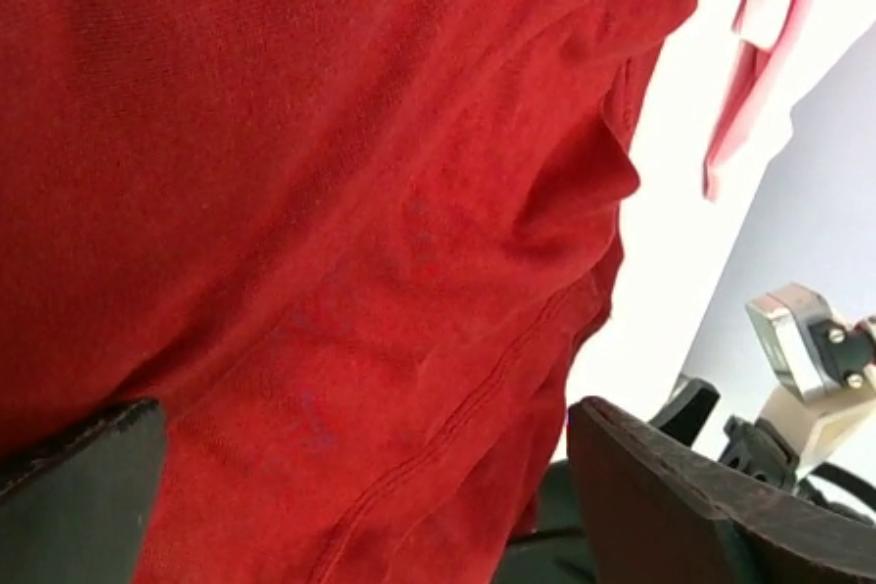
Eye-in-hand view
Hey, is the red cloth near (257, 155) within 90 millimetres of your fingertips right now?
Yes
